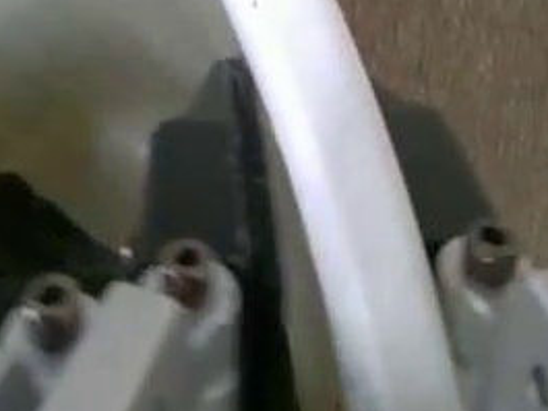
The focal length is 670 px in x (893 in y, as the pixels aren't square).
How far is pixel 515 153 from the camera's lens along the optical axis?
32.8 cm

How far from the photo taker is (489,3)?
1.084 feet

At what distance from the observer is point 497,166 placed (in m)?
0.33

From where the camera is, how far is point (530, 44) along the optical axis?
32.7cm
